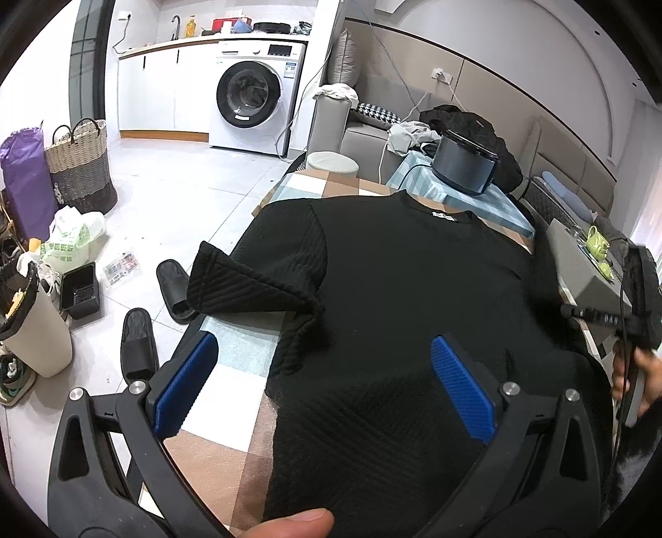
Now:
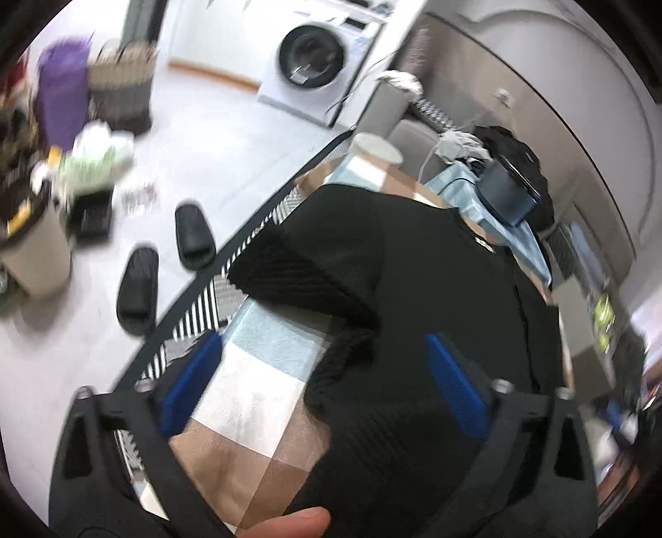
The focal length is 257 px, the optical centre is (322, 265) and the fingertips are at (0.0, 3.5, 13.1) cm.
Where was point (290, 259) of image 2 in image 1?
[225, 271]
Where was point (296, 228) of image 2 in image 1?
[237, 247]
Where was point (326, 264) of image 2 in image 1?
[265, 270]
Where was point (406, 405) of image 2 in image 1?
[363, 379]
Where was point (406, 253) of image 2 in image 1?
[351, 243]
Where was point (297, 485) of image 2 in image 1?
[270, 473]
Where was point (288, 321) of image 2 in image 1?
[244, 327]
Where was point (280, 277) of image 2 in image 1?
[222, 289]
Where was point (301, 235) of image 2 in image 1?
[240, 250]
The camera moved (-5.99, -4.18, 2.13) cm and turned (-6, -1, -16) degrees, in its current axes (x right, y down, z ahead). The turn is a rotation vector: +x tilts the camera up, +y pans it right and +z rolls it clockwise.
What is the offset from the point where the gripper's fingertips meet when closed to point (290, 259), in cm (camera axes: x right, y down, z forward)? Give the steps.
Match in image 1: (225, 271)
Lens distortion: too large to triangulate
Estimated depth ≈ 22.6 cm
Right of the camera = (x - centre x) × depth / focal length = (290 - 322) × 22.6 / 257 = -2.8 cm
Down from the camera = (y - centre y) × depth / focal length = (259 - 265) × 22.6 / 257 = -0.5 cm
Offset = (right, down, depth) - fingertips = (-2.8, -0.5, 22.6) - (0.0, 3.5, 13.1) = (-2.8, -4.0, 9.5) cm
If I closed now, would that point be between the fingertips? no
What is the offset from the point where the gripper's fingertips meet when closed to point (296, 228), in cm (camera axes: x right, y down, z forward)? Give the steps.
Match in image 1: (237, 247)
Lens distortion: small
With the camera's turn undone = (237, 247) rotated by (6, 1, 16) degrees = (253, 198)
Disparity in x = 253 - 296 = -43 px
Pixels from centre = 253 - 322 = -69 px
Depth = (focal length × move right - pixels from centre × move ahead) / disparity = (257 × (-5.99) - (-69) × 2.13) / (-43) = (-1539.43 - (-146.97)) / (-43) = -1392.46 / (-43) = 32.4 cm
Right of the camera = (x - centre x) × depth / focal length = (296 - 322) × 32.4 / 257 = -3.3 cm
Down from the camera = (y - centre y) × depth / focal length = (228 - 265) × 32.4 / 257 = -4.7 cm
Offset = (right, down, depth) - fingertips = (-3.3, -4.7, 32.4) - (0.0, 3.5, 13.1) = (-3.3, -8.2, 19.3) cm
If I closed now, would that point be between the fingertips? no
